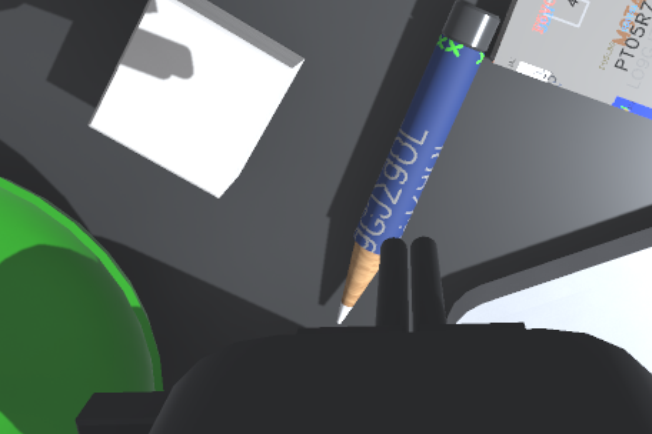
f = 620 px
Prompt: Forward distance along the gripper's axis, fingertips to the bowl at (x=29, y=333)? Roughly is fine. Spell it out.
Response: ninety-four millimetres

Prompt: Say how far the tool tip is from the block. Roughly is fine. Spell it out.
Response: one hundred two millimetres

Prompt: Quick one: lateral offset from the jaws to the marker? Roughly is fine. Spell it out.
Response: right five millimetres

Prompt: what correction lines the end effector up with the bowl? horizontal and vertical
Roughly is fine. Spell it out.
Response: left one hundred forty-nine millimetres; down eighty-three millimetres

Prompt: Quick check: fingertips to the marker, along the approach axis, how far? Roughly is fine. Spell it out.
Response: eighty-two millimetres

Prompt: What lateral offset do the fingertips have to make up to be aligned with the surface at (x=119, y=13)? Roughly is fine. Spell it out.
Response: left one hundred millimetres

